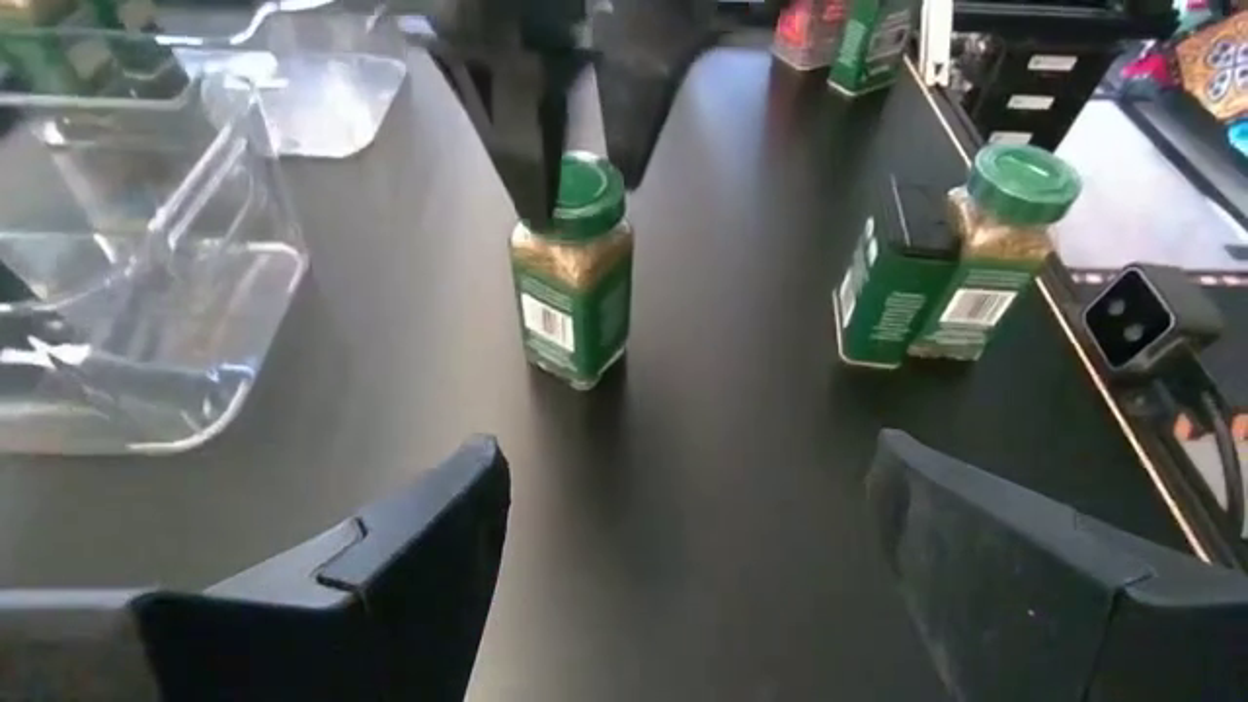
Would rotating the camera to the left push the green lid located at (1024, 186) further from the centre of view? Return JSON.
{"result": "yes"}

Suppose the jar located at (574, 256) and the green lid located at (1024, 186) trade spots. Would the jar located at (574, 256) then be the one farther left in the image? Return JSON.
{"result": "no"}

